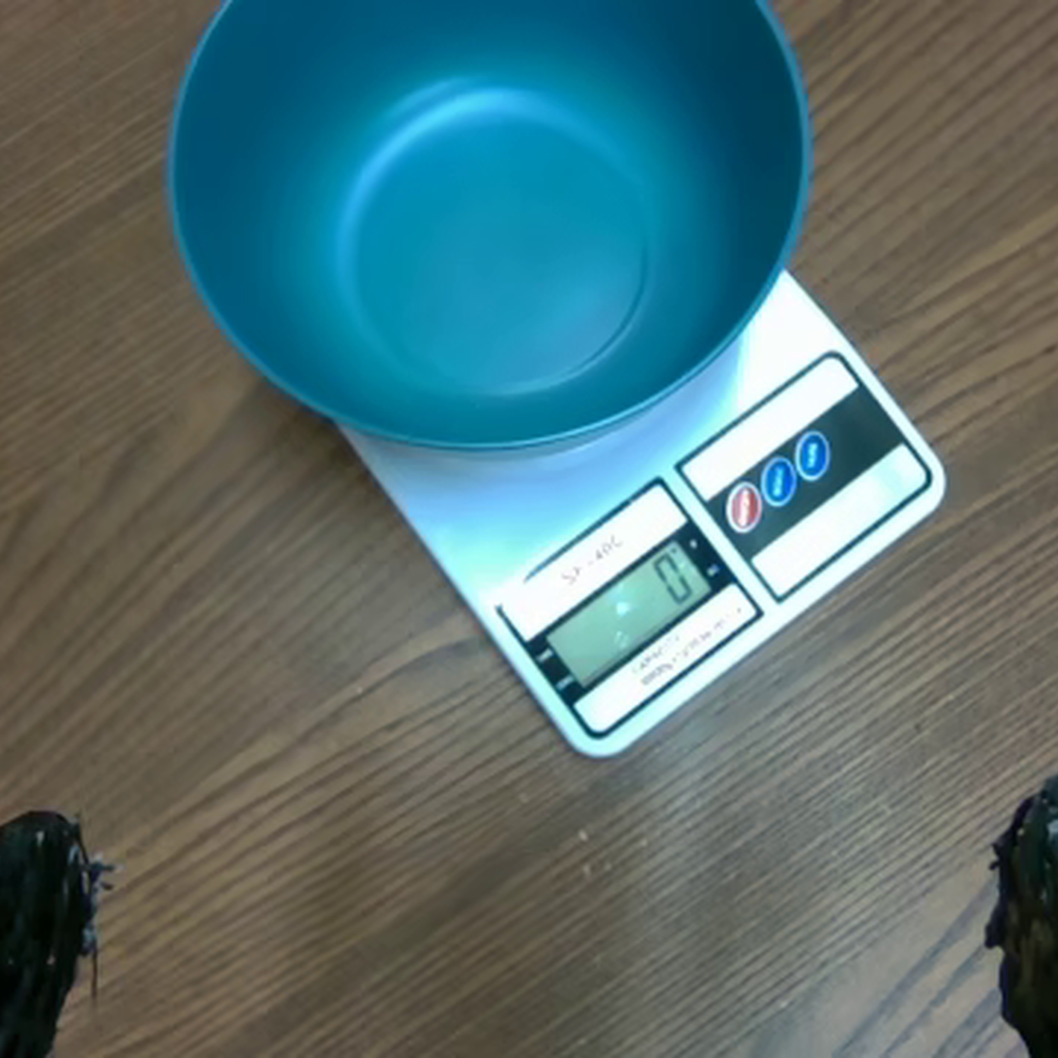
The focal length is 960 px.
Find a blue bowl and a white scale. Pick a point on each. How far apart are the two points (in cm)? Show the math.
Blue bowl: at (495, 177), depth ≈ 31.3 cm
White scale: at (639, 548), depth ≈ 30.7 cm
Gap across the image ≈ 13.0 cm
Depth gap = 31.3 - 30.7 = 0.6 cm
Distance = √(gap across the image² + depth gap²) = √(13.0² + 0.6²) = 13.0 cm
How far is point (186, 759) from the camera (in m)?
0.318
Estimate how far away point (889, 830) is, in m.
0.307
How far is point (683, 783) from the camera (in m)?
0.312
